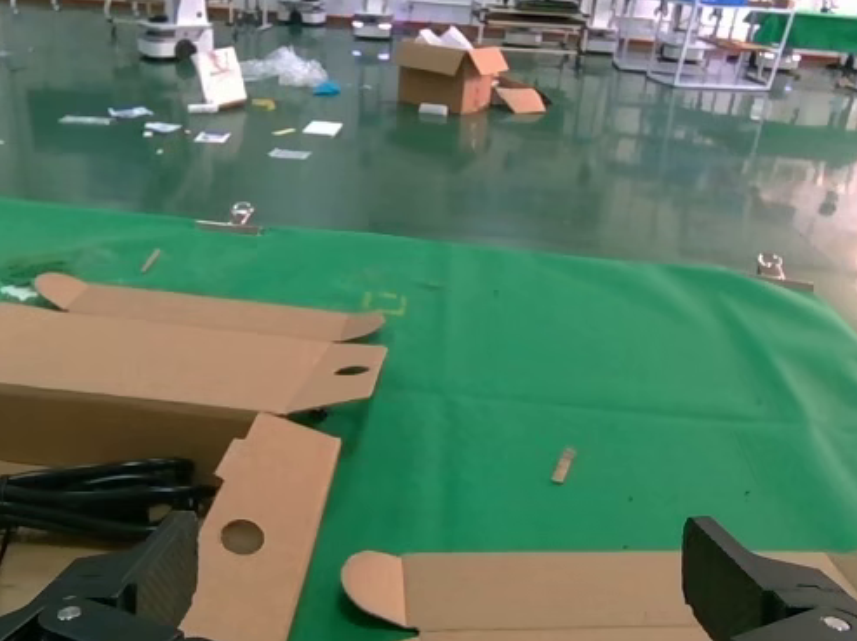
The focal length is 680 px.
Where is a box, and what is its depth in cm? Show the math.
Location: (452, 79)
Edges: (400, 75), (490, 81)
Size in the image = √((490 - 400)² + (81 - 75)²) = 90 px
Physical size ≈ 54.2 cm
Depth = focal length × physical size / size in the image = 680 × 54.2 / 90 = 409.5 cm
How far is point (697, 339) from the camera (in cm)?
59.3
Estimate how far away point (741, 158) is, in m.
3.674
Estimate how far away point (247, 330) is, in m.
0.569
